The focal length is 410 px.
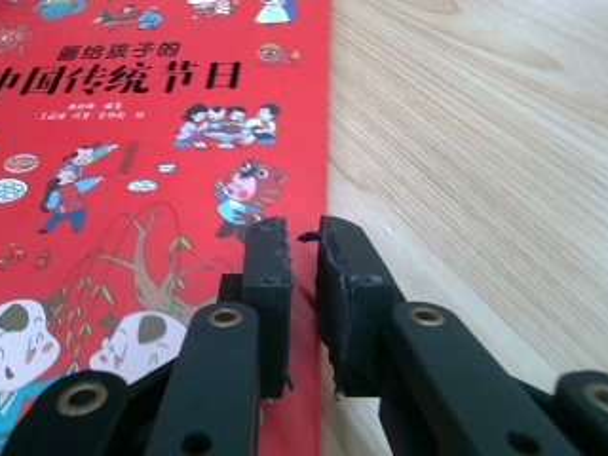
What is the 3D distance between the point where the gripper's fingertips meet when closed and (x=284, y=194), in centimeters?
2.6

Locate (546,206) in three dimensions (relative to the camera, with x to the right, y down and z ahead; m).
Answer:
(0.076, -0.007, 0.137)

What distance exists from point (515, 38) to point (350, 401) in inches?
6.29

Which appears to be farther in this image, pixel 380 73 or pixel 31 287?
pixel 380 73

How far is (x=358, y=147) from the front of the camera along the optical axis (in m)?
0.151

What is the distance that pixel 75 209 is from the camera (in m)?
0.128

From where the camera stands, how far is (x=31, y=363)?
4.07 inches

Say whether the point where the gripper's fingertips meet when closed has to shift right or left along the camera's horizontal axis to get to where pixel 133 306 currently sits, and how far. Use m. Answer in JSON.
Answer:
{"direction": "left", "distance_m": 0.046}

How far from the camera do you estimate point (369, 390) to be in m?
0.081

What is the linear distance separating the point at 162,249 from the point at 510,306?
101mm

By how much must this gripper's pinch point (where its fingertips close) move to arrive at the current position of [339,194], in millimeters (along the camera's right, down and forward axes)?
(13, -20, 29)

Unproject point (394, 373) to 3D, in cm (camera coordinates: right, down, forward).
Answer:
(1.5, 2.5, 7.3)

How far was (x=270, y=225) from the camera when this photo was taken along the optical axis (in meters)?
0.094

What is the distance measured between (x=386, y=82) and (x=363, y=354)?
123 mm

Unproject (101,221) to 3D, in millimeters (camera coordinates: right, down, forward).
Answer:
(-64, -2, 125)

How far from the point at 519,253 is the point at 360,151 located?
2.38 inches

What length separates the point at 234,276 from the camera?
0.087m

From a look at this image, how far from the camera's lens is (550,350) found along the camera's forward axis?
0.376 feet

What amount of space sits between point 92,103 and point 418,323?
144 millimetres

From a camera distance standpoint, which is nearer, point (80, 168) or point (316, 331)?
point (316, 331)

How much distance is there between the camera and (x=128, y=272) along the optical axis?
0.381ft

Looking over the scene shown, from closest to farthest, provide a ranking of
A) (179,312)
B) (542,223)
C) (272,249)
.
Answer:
(272,249), (179,312), (542,223)

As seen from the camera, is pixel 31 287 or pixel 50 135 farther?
pixel 50 135

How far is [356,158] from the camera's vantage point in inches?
5.86

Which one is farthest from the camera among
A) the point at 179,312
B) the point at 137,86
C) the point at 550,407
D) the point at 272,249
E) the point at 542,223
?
the point at 137,86

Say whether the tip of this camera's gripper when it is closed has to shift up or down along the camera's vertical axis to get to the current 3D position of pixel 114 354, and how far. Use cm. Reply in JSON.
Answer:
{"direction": "down", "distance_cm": 2.5}
